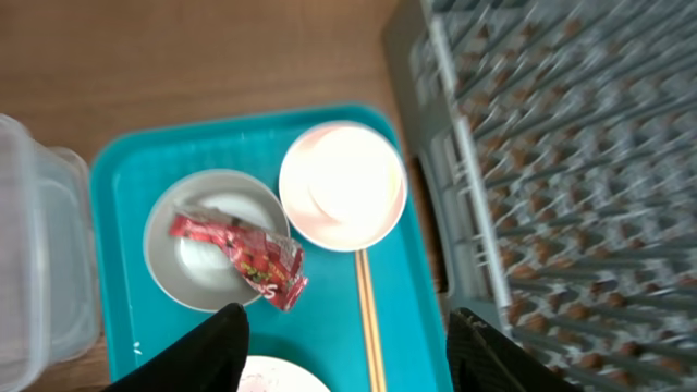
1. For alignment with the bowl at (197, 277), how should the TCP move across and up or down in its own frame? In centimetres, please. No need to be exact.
left: 14 centimeters; down: 14 centimeters
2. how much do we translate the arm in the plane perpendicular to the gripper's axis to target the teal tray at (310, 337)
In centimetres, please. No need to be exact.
left: 4 centimeters; down: 20 centimeters
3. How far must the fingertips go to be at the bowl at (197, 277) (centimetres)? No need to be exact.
roughly 28 centimeters
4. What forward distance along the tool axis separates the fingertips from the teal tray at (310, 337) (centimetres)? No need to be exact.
roughly 18 centimeters
